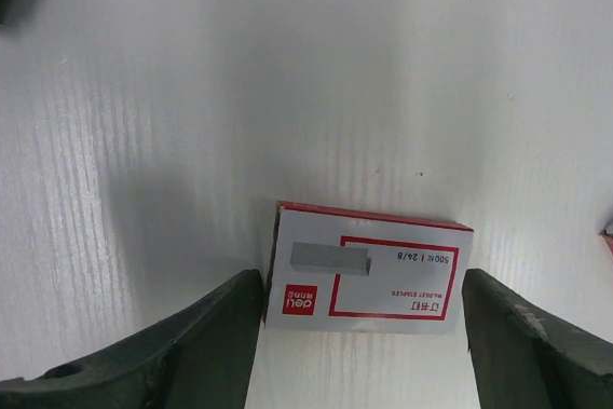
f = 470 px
Operator: How far do the arm's fingertips sit from the small box at column 368, row 268? Give it in cm.
Robot: 0.6
